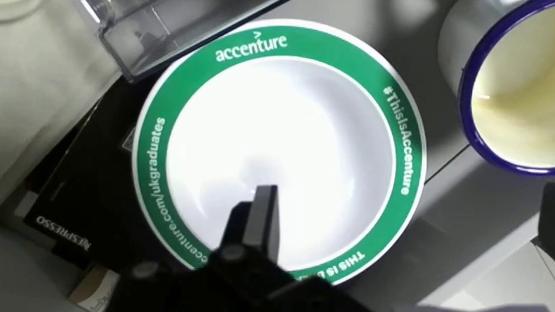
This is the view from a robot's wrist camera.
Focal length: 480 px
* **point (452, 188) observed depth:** 12.7 inches
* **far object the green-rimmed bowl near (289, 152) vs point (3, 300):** Point (3, 300)
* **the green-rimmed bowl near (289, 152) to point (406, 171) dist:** 2.7 inches
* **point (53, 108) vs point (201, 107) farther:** Point (53, 108)
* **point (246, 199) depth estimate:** 11.3 inches
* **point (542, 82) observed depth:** 11.0 inches
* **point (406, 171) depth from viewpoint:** 10.8 inches
